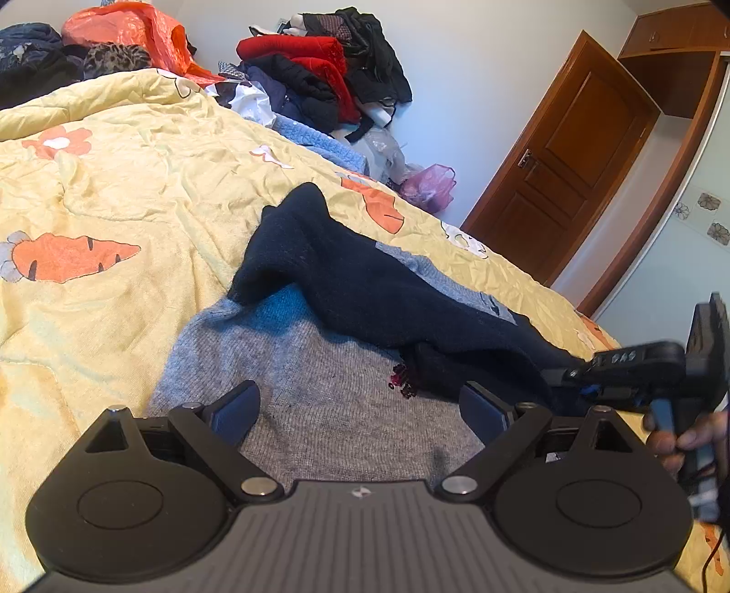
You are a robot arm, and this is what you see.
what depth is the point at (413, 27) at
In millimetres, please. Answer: In camera coordinates, the point at (413, 27) has a depth of 1610 millimetres.
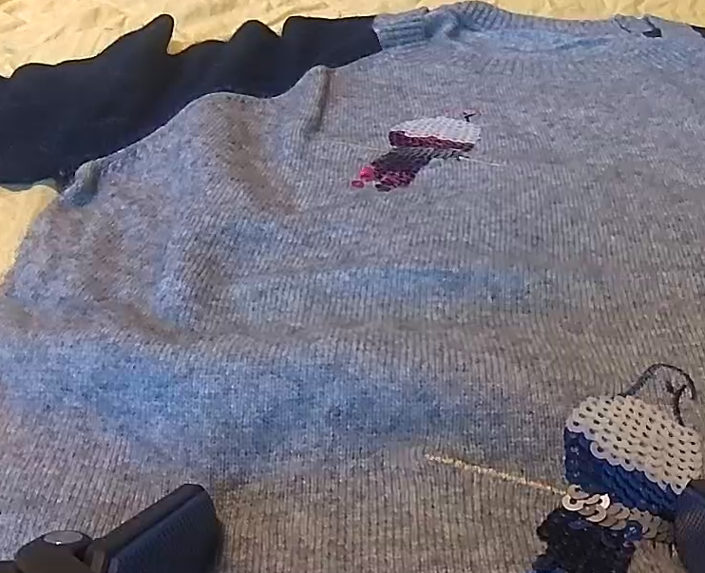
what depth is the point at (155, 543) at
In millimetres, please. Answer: In camera coordinates, the point at (155, 543) has a depth of 112 millimetres.
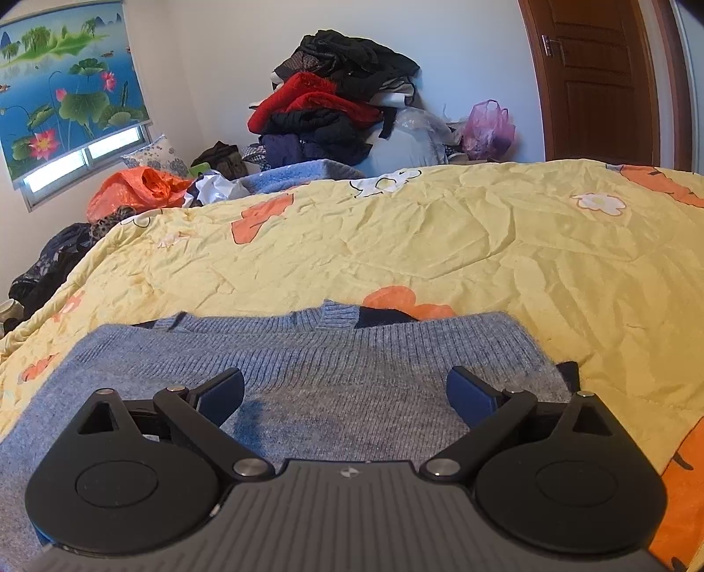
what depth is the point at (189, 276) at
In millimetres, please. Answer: In camera coordinates, the point at (189, 276) has a depth of 354 millimetres.
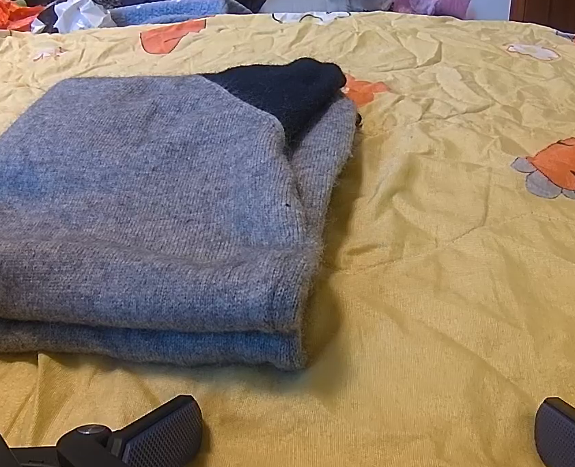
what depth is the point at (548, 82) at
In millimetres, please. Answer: In camera coordinates, the point at (548, 82) has a depth of 402 millimetres.
